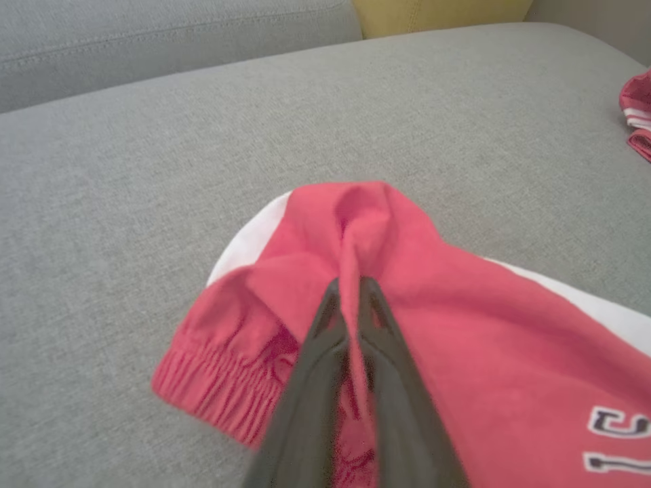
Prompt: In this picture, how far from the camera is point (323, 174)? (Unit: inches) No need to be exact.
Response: The camera is 8 inches from point (323, 174).

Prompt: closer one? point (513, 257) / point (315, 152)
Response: It looks like point (513, 257) is nearer.

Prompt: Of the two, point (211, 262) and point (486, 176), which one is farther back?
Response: The more distant is point (486, 176).

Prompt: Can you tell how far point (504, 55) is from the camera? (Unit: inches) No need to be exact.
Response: About 13 inches.

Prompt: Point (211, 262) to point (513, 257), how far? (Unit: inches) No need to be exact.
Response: About 6 inches.

